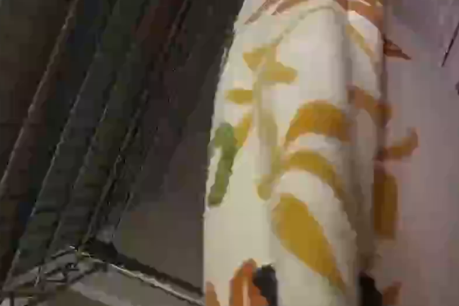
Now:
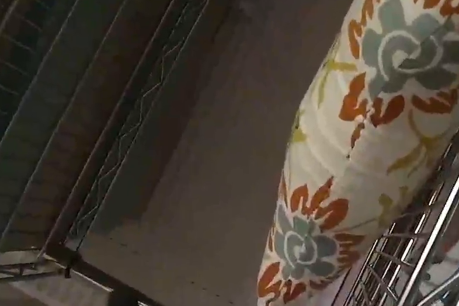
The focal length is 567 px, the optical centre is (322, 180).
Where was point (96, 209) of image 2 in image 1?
[126, 199]
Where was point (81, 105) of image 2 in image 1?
[115, 104]
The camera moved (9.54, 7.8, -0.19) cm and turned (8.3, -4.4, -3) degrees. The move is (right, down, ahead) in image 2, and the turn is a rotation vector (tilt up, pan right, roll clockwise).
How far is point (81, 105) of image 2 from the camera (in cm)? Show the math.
Same point in image 1: (115, 104)
Lens distortion: too large to triangulate
Depth ~ 60.4 cm
